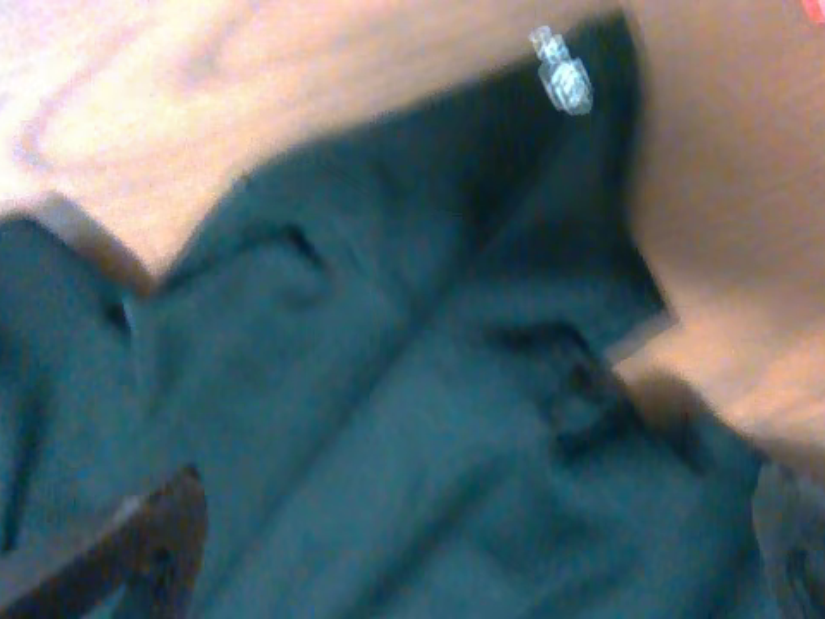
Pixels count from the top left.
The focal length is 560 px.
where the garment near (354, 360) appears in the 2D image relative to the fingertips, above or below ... above
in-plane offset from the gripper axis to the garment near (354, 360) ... left by 5.3cm, down by 5.1cm
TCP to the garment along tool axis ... 14.0cm
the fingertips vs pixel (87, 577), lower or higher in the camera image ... higher
